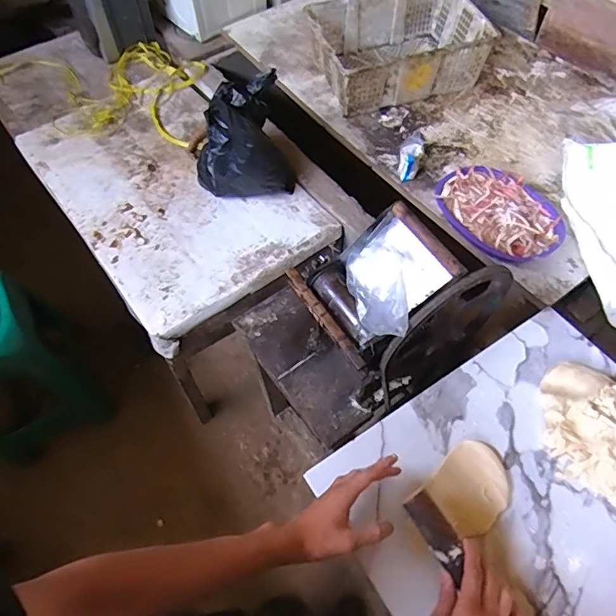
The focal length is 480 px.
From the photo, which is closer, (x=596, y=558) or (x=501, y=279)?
(x=596, y=558)

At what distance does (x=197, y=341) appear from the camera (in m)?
1.18

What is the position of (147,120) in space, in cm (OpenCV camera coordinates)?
(-49.9, -58.4, 148.7)

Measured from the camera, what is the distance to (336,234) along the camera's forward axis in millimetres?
1231

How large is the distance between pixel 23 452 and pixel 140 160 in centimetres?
97.1

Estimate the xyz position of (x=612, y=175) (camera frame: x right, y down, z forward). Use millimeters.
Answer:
(687, -298, 1078)

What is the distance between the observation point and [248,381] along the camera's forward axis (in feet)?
5.38

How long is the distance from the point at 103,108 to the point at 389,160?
3.043 ft

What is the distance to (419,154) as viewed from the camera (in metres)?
1.27

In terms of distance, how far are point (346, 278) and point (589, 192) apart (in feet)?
2.23

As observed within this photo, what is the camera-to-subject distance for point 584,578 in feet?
1.95

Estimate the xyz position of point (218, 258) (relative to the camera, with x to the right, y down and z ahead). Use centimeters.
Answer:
(-22.2, -12.3, 118.6)

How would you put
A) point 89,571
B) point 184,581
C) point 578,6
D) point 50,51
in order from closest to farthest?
point 89,571, point 184,581, point 578,6, point 50,51

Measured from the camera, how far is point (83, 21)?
1.62 metres

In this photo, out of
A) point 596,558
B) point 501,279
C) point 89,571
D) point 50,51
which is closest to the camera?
point 89,571

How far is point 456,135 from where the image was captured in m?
1.36

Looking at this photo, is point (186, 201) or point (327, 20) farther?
point (327, 20)

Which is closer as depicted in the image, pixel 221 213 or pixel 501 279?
pixel 501 279

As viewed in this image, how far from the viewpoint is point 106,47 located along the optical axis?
1.67m

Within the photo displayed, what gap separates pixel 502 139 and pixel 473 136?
3.18 inches

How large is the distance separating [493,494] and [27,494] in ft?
4.74

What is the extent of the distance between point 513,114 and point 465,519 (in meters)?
1.22

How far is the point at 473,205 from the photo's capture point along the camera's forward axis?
3.691ft
